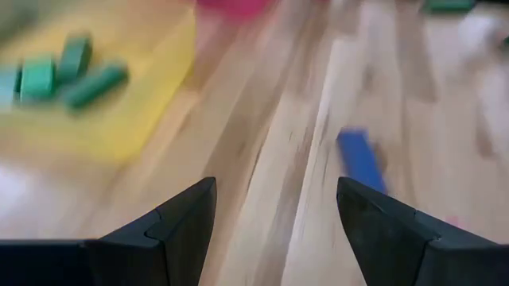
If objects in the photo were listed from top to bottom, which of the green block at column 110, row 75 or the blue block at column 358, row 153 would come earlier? The green block.
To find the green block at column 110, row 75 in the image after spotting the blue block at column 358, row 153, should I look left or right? Left.
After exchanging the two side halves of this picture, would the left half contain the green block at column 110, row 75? No.
